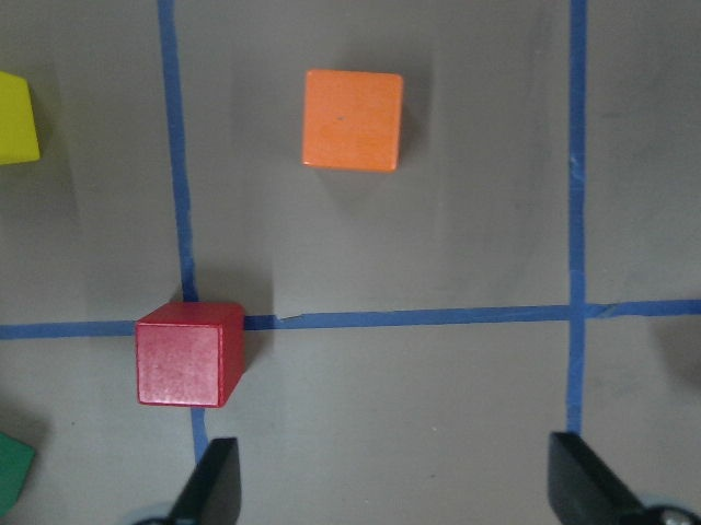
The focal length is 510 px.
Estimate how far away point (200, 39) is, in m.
0.302
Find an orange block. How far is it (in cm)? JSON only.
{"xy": [354, 119], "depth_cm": 25.9}
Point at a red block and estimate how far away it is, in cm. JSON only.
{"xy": [190, 353], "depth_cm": 28.1}
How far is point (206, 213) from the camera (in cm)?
31.8
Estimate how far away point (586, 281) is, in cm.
31.8
